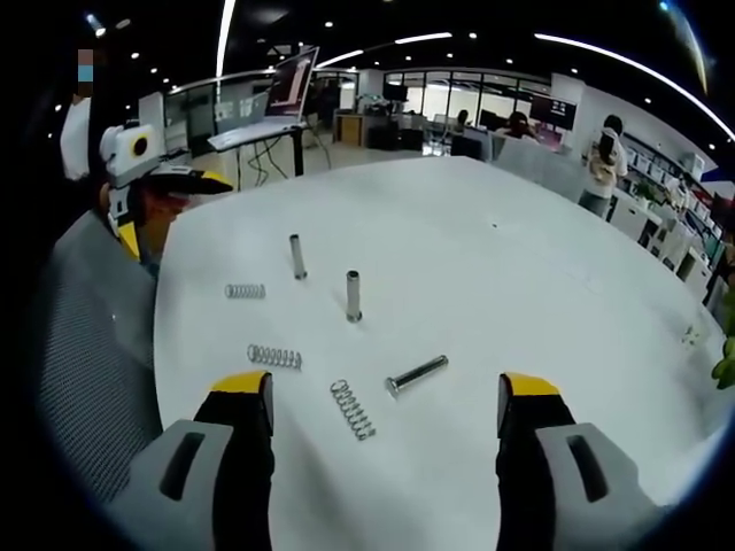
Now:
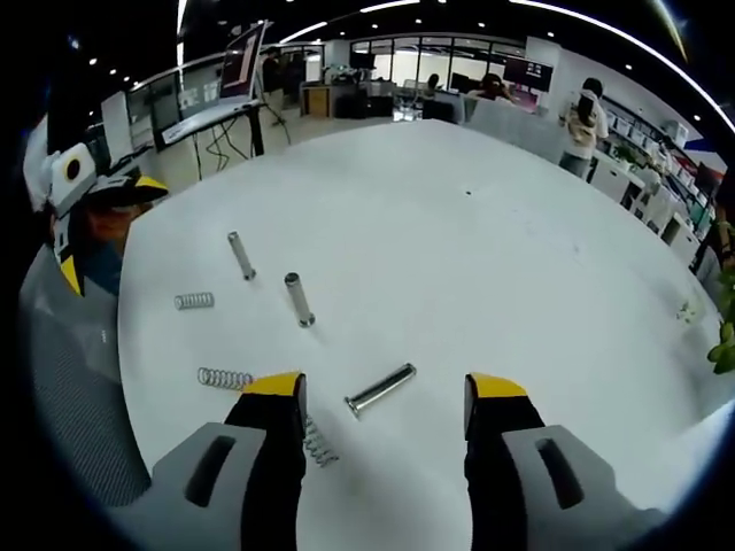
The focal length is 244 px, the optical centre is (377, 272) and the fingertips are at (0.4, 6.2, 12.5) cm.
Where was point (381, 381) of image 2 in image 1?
[419, 368]
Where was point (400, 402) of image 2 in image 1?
[433, 387]
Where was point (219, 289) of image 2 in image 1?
[270, 284]
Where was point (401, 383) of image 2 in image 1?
[435, 371]
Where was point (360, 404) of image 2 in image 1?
[400, 385]
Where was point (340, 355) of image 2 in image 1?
[383, 345]
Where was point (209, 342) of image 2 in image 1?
[259, 326]
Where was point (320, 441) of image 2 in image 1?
[362, 415]
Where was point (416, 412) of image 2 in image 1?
[447, 398]
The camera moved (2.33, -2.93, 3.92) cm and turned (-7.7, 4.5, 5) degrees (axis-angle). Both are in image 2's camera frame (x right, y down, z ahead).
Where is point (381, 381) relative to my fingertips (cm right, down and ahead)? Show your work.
In image 1: (419, 368)
Lens distortion: small
With the camera's turn undone = (419, 368) rotated by (7.7, -4.5, -5) degrees = (405, 328)
Shift in y = 328 - 381 = -53 px
Pixels from centre = 328 - 272 = 56 px
Depth = (focal length * move down - pixels from centre * move ahead) / shift = (244 * (-2.93) - 56 * 3.92) / (-53) = (-714.92 - 219.52) / (-53) = -934.44 / (-53) = 17.6 cm
Right of the camera ≈ 0.4 cm
Down from the camera ≈ 8.5 cm
From the fingertips = (right, down, depth) - fingertips = (0.4, 8.5, 17.6) - (0.4, 6.2, 12.5) = (0.0, 2.3, 5.1) cm
Between the fingers? no
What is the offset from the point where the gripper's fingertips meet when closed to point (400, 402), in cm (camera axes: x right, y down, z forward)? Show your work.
In image 1: (433, 387)
Lens distortion: small
With the camera's turn undone = (433, 387) rotated by (7.7, -4.5, -5) degrees = (419, 344)
Shift in y = 344 - 402 = -58 px
Pixels from centre = 344 - 272 = 72 px
Depth = (focal length * move down - pixels from centre * move ahead) / shift = (244 * (-2.93) - 72 * 3.92) / (-58) = (-714.92 - 282.24) / (-58) = -997.16 / (-58) = 17.2 cm
Right of the camera ≈ 1.8 cm
Down from the camera ≈ 10.3 cm
From the fingertips = (right, down, depth) - fingertips = (1.8, 10.3, 17.2) - (0.4, 6.2, 12.5) = (1.4, 4.1, 4.7) cm
Between the fingers? no
